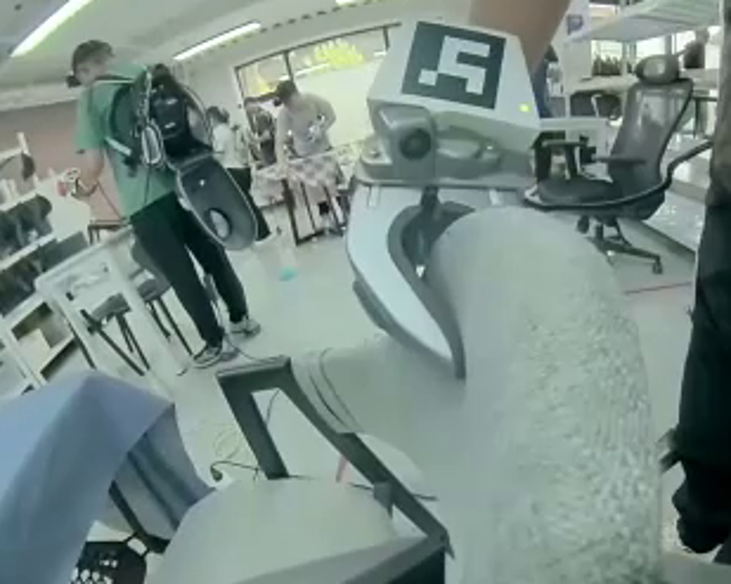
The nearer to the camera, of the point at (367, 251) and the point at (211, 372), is the point at (367, 251).
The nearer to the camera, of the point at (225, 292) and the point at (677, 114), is the point at (677, 114).
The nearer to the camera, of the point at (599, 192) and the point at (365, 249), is the point at (365, 249).
